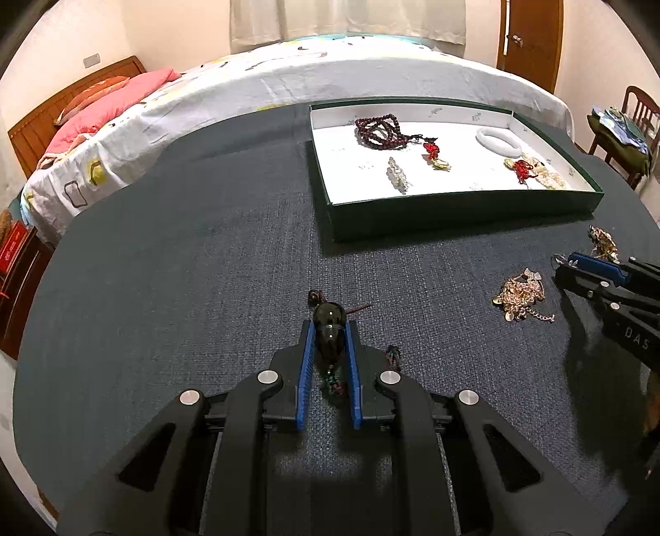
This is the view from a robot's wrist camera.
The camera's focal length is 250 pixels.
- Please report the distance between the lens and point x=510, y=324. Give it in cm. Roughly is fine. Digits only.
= 13
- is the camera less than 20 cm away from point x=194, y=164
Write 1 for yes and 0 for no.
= 0
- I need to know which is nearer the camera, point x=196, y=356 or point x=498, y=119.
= point x=196, y=356
